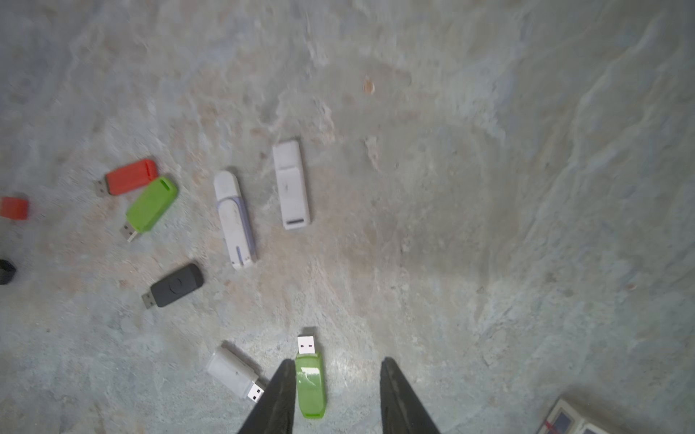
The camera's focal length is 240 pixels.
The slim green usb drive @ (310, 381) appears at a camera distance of 17.9 cm.
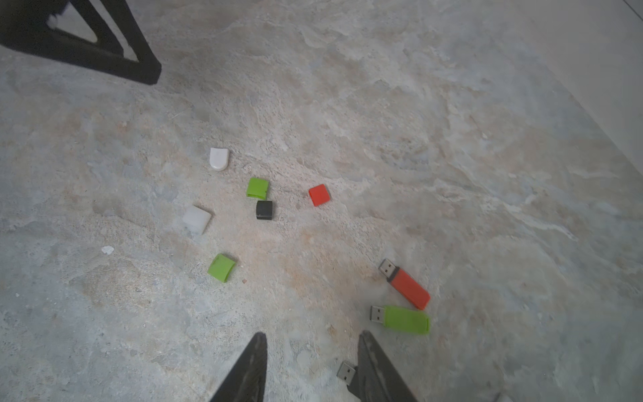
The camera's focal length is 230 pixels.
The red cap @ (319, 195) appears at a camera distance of 22.8 cm.
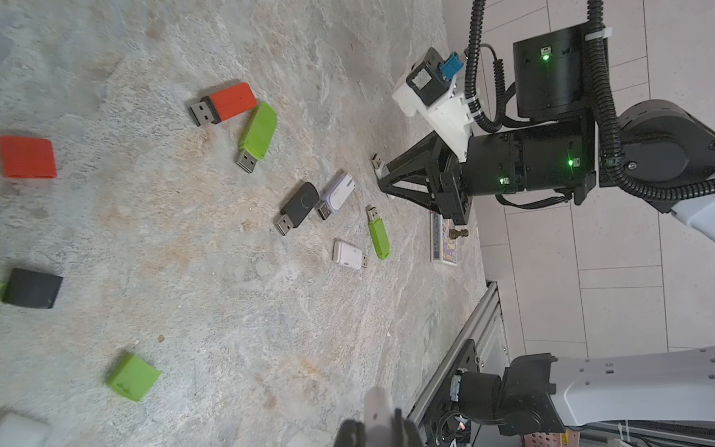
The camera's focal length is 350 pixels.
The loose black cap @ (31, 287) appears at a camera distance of 15.8 cm.
